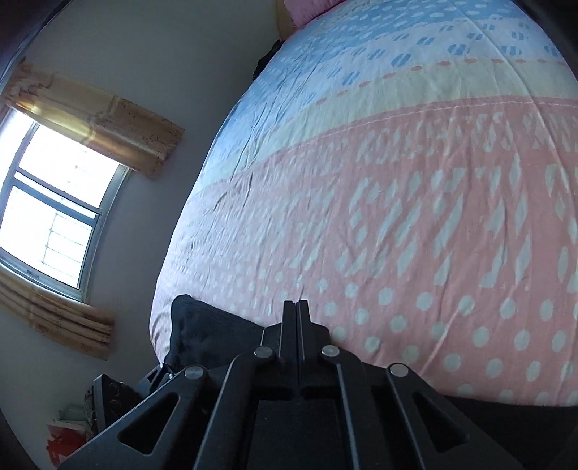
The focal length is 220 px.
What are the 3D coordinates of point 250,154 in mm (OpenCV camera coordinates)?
(-63, -146, 320)

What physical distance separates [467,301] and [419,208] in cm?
5.9

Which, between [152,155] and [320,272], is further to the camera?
[152,155]

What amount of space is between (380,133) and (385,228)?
0.271 ft

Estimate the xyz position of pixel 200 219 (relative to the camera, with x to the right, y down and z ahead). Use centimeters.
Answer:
(-16.6, -5.3, 37.9)

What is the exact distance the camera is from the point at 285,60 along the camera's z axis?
50.1cm

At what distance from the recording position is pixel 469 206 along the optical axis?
0.088m

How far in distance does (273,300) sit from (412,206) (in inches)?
4.76

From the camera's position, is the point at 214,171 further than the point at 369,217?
Yes

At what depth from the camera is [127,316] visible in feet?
3.533

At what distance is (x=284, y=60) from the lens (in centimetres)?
50.6

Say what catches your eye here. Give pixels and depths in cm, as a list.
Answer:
- pants (206, 332): 20.6 cm

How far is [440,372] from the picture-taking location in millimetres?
73

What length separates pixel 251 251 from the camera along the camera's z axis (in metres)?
0.217

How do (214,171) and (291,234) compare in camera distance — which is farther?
(214,171)

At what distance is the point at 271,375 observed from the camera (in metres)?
0.071

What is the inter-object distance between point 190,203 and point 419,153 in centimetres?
50.2

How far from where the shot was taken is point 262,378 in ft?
0.226
